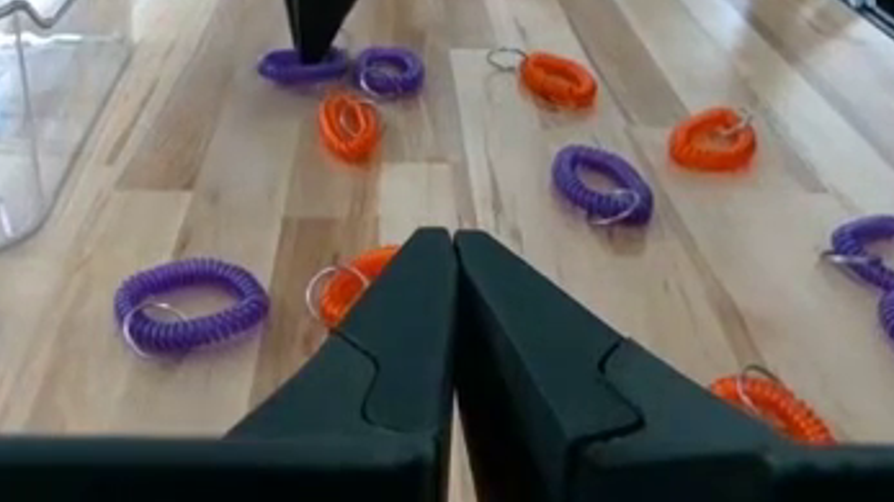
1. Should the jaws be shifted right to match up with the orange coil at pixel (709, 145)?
yes
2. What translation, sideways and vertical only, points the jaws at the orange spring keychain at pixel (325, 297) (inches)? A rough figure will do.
Move the gripper 1 inch left and 4 inches down.
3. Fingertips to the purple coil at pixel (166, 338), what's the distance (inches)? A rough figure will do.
About 8 inches from the purple coil at pixel (166, 338).
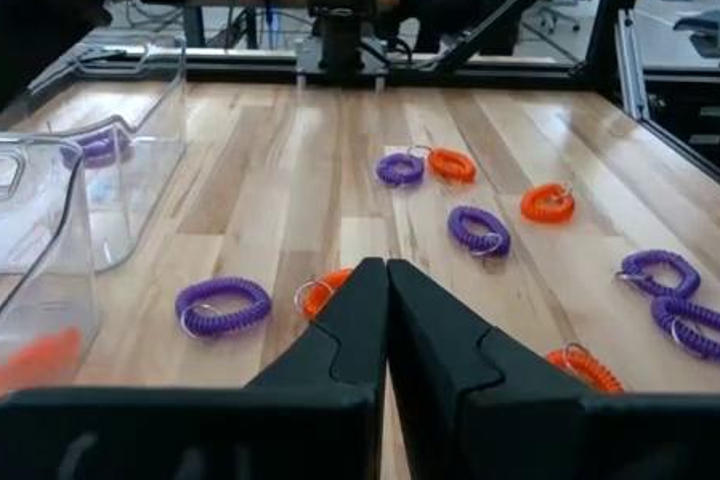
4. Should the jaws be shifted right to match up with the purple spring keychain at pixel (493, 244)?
yes
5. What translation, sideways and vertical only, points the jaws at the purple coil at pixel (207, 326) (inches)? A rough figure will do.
Move the gripper 4 inches left and 4 inches down.
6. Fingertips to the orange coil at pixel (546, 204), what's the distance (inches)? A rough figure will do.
About 14 inches from the orange coil at pixel (546, 204).
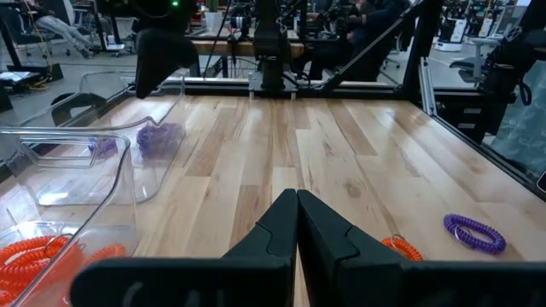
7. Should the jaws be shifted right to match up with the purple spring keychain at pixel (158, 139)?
no
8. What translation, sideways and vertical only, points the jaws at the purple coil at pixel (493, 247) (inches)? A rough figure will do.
Move the gripper 8 inches right and 5 inches down.
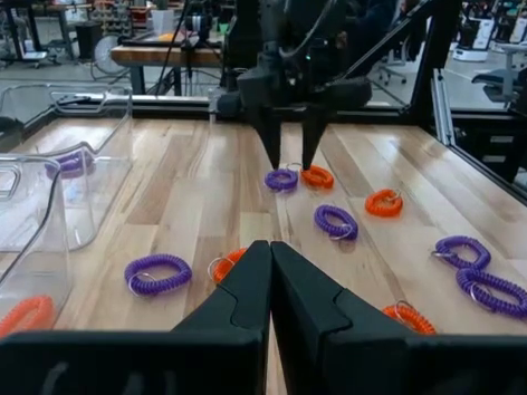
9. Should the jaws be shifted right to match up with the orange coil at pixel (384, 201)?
yes
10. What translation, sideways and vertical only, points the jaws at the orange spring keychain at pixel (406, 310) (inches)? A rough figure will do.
Move the gripper 5 inches right and 5 inches down.
